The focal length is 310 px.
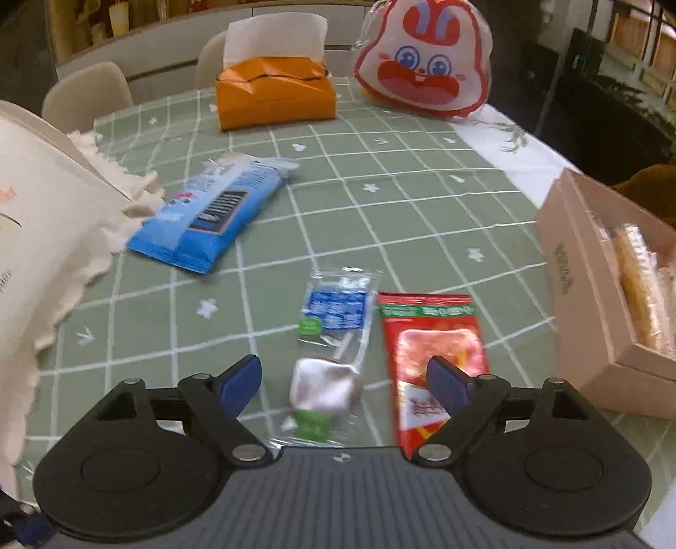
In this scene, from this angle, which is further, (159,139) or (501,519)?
(159,139)

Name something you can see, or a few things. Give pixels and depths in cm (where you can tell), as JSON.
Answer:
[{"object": "white-and-red rabbit-face bag", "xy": [423, 68], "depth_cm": 35.9}, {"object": "blue label", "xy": [336, 308], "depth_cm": 18.9}, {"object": "blue snack bag", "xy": [207, 220], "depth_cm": 21.2}, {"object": "pink box", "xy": [609, 296], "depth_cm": 13.5}, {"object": "red snack packet", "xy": [431, 351]}, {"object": "orange tissue box", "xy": [275, 93], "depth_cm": 32.7}]

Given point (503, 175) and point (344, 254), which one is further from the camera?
point (503, 175)

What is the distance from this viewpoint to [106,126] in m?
0.347

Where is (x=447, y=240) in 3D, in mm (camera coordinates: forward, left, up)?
(238, -82, 37)

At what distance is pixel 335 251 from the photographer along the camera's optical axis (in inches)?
8.70

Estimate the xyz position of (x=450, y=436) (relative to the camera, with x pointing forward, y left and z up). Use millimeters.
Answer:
(63, -24, -34)

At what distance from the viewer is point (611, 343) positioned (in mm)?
124

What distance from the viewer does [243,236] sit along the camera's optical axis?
0.225 m

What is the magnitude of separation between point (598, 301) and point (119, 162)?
495mm

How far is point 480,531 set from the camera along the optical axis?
36 millimetres

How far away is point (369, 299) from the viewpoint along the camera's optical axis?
19.7cm

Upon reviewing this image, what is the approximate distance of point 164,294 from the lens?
0.188 m

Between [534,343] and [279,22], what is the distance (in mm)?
443

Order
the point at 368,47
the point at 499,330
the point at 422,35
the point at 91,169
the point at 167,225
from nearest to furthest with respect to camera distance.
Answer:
the point at 499,330 < the point at 167,225 < the point at 91,169 < the point at 422,35 < the point at 368,47

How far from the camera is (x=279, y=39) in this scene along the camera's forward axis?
30.5 cm

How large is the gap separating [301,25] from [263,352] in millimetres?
395

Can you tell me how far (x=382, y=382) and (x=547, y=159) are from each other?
1.360 feet
